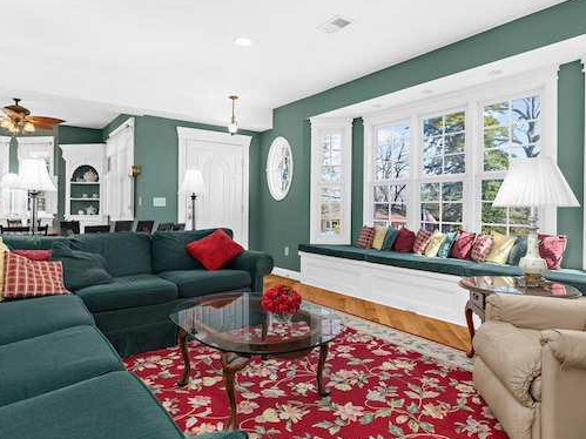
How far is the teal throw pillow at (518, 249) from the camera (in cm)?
361.4
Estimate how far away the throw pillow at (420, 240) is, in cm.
454.3
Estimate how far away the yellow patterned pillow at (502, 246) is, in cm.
372.9
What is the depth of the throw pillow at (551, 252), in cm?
341.8
